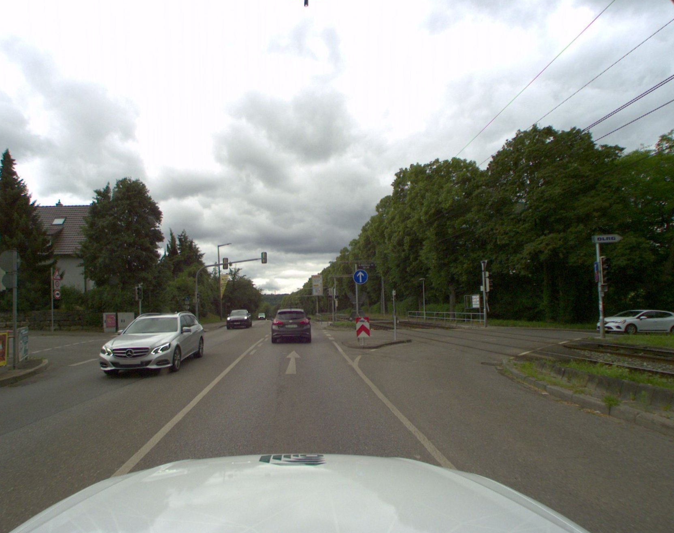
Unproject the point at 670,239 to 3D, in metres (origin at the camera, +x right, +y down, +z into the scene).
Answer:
(24.14, -1.69, 32.74)

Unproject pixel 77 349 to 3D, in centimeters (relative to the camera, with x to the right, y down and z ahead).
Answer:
(-1093, 339, 1493)

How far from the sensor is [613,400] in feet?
19.4

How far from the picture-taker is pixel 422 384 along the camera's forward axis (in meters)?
7.77

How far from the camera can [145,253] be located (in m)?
32.4

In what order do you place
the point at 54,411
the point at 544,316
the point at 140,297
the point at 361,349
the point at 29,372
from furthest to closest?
the point at 544,316
the point at 140,297
the point at 361,349
the point at 29,372
the point at 54,411

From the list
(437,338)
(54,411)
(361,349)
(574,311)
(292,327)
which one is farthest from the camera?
(574,311)

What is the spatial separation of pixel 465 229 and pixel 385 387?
26438mm

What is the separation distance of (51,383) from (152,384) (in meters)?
2.57

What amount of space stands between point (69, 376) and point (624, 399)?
36.6 feet

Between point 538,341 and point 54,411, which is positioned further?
point 538,341

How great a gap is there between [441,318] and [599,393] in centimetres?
3270

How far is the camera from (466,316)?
3232 centimetres

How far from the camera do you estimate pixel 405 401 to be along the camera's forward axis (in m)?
6.27

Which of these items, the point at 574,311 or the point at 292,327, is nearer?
the point at 292,327

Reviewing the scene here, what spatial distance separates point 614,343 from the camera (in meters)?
16.1

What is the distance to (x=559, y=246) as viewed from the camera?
1079 inches

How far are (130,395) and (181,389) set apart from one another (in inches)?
36.7

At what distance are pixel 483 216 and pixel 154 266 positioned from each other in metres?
26.1

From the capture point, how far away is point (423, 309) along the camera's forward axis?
138 ft

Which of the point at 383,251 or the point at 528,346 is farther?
the point at 383,251

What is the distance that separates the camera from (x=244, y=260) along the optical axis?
32678 mm

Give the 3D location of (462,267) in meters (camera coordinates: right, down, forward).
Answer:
(9.68, 0.18, 32.88)
